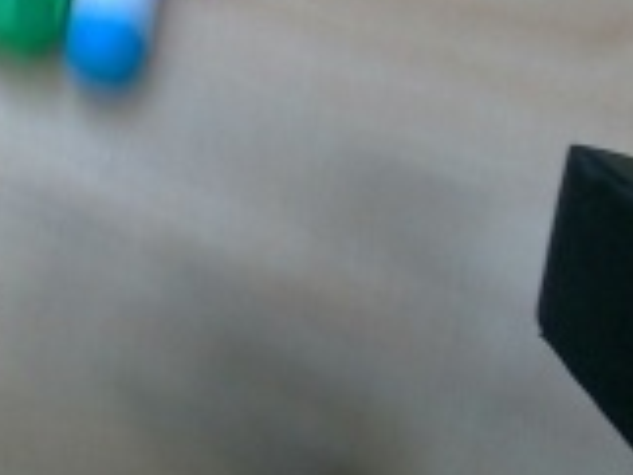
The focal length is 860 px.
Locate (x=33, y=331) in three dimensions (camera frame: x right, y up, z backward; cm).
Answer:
(-4.6, -1.5, -13.4)

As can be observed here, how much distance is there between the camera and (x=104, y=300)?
0.14 m

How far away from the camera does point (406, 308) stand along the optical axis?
5.69 inches

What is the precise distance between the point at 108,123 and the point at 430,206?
0.191 feet

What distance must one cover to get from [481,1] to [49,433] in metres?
0.11

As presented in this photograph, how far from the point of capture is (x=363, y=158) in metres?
0.15

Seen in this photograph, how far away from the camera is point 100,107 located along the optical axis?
150mm

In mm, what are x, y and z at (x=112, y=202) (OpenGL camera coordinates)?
(-35, 6, -144)

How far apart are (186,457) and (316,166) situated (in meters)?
0.05

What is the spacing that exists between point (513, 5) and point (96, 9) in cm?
8.1

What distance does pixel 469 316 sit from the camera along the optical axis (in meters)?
0.14

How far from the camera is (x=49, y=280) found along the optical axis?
0.450ft

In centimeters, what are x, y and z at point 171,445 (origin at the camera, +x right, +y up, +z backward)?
(-2.2, -3.2, -13.1)

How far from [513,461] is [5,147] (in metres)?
0.10

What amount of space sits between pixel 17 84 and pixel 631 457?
11.8 cm

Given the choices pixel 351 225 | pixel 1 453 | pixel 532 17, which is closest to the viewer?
pixel 1 453

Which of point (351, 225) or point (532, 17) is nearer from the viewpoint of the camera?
point (351, 225)

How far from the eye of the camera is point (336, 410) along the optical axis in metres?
0.14

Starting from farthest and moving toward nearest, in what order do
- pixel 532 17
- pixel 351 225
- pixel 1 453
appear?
1. pixel 532 17
2. pixel 351 225
3. pixel 1 453

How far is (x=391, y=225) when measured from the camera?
14.9 cm

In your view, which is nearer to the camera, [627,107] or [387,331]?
[387,331]

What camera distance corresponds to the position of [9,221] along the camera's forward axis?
0.459 feet

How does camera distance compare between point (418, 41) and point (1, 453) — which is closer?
point (1, 453)
